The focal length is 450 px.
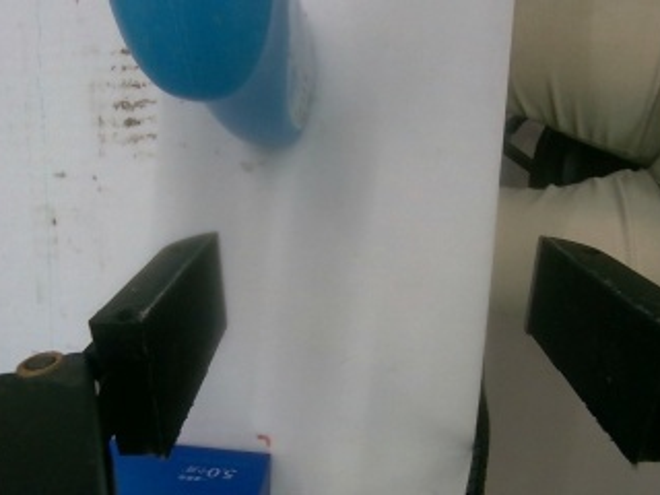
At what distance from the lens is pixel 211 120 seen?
287 mm

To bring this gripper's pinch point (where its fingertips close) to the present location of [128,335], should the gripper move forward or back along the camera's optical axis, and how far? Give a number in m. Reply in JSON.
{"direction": "back", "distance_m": 0.042}

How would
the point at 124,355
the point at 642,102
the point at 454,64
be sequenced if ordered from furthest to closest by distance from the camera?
the point at 642,102
the point at 454,64
the point at 124,355

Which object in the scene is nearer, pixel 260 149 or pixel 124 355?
pixel 124 355

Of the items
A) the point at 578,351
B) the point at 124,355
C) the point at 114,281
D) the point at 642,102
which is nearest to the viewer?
the point at 124,355

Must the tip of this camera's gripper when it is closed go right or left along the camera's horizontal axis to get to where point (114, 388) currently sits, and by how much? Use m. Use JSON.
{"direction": "left", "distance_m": 0.046}

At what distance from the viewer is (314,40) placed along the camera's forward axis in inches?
10.99

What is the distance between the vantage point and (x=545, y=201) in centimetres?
45.1

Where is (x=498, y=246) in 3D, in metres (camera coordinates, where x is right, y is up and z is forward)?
(0.162, 0.001, 0.430)

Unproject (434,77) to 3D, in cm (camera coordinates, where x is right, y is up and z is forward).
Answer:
(6.5, 10.7, 27.9)

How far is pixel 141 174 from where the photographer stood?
0.961ft

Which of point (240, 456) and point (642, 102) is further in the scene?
point (642, 102)

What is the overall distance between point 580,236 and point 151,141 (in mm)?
377

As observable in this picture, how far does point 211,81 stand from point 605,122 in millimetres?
431

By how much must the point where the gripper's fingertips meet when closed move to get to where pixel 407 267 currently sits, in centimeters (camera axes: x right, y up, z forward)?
(4.0, -0.6, 18.1)

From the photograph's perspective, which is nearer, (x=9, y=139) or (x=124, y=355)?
(x=124, y=355)

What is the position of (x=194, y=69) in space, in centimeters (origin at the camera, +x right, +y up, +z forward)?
(-4.1, 5.4, 13.4)

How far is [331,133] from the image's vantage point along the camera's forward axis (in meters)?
0.285

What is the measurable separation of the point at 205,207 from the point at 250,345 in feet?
0.320

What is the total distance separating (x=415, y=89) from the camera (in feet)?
0.920

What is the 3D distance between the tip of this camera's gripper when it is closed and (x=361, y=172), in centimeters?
18.4

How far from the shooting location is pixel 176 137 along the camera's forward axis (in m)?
0.289

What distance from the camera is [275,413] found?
0.308 meters

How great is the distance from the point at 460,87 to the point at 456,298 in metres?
0.135

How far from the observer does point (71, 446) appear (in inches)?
2.15

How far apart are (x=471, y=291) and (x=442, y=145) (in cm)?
9.7

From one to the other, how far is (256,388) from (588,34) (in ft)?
1.344
